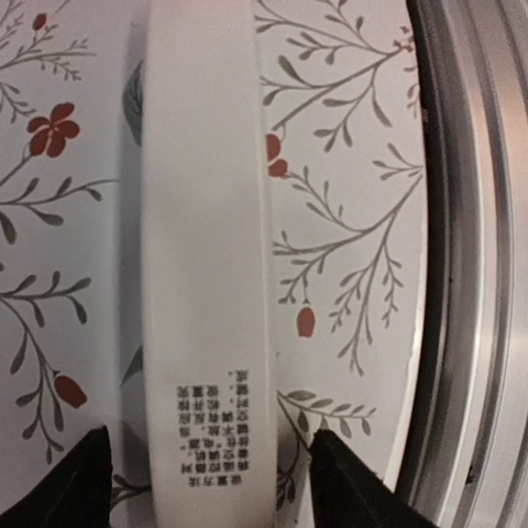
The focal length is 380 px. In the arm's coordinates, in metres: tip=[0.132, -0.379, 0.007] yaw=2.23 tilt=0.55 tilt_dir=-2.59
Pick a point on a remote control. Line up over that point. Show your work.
Remote control: pixel (207, 221)
Spot straight below the gripper: (211, 448)
Gap right in the image ≈ -0.003 m
Gap up in the image ≈ 0.058 m
Image right, in the arm's axes = (cos(yaw), sin(yaw)) = (cos(2.23), sin(2.23)) = (-0.612, 0.790)
Image up, in the arm's axes = (-sin(yaw), cos(yaw)) = (-0.790, -0.612)
Move = gap right × image right + gap up × image up = -0.003 × (-0.612, 0.790) + 0.058 × (-0.790, -0.612) = (-0.044, -0.038) m
New position = tip + move = (0.132, -0.379) + (-0.044, -0.038) = (0.088, -0.417) m
Distance to move = √((-0.044)² + (-0.038)²) = 0.058 m
Lined up to begin with (within 0.02 m)? 0.058 ≥ 0.02, so no
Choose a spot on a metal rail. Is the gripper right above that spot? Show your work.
Metal rail: pixel (499, 274)
Spot straight below the gripper: (211, 448)
Gap right in the image ≈ 0.105 m
Gap up in the image ≈ 0.048 m
Image right, in the arm's axes = (cos(yaw), sin(yaw)) = (cos(2.23), sin(2.23)) = (-0.612, 0.790)
Image up, in the arm's axes = (-sin(yaw), cos(yaw)) = (-0.790, -0.612)
Move = gap right × image right + gap up × image up = 0.105 × (-0.612, 0.790) + 0.048 × (-0.790, -0.612) = (-0.102, 0.054) m
New position = tip + move = (0.132, -0.379) + (-0.102, 0.054) = (0.030, -0.325) m
Distance to move = √((-0.102)² + 0.054²) = 0.115 m
Lined up (within 0.02 m)? 0.115 ≥ 0.02, so no
